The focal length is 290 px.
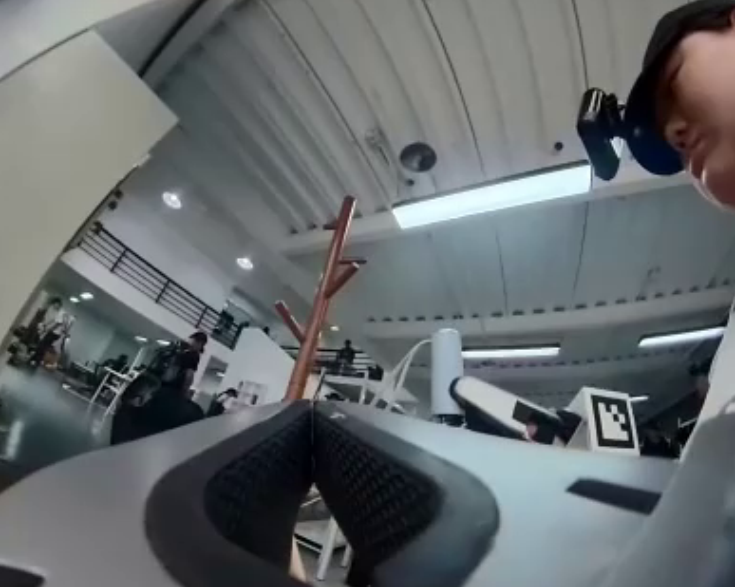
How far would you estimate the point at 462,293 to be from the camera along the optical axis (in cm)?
325.1

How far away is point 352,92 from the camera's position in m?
1.506

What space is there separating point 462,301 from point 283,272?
6.790ft

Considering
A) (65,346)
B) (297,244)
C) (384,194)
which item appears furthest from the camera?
(65,346)

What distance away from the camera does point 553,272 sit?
268.2 cm

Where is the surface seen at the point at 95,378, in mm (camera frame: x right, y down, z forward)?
(-5667, 2032, 4408)

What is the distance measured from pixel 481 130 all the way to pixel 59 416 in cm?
686.1

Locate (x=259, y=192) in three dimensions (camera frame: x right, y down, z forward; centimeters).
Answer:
(-97.0, -91.9, 237.6)

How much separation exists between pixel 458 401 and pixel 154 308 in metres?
7.406

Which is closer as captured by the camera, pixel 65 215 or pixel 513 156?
pixel 65 215

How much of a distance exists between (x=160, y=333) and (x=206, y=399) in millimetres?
3642

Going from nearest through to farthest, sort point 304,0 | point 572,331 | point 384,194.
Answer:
point 304,0
point 384,194
point 572,331

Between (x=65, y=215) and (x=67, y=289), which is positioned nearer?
(x=65, y=215)

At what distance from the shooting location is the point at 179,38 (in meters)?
1.036

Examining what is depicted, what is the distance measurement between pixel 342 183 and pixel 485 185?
108.3cm

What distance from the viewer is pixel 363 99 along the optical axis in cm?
154.6

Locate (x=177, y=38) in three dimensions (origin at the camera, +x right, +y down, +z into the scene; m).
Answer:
(-1.025, -1.463, 1.035)

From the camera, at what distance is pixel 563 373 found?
463.1cm

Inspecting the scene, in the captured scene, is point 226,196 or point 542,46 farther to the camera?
point 226,196

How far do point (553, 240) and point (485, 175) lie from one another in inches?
37.92

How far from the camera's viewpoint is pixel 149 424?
1015 mm

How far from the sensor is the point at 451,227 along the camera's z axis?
240.3 centimetres

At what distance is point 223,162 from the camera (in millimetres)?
2081
